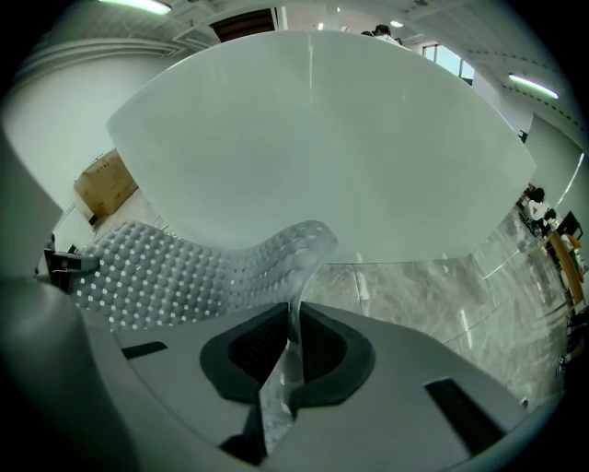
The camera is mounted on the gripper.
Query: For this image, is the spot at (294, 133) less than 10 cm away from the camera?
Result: No.
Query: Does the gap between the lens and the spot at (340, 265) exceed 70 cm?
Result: No.
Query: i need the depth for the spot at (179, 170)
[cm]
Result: About 23.3 cm.
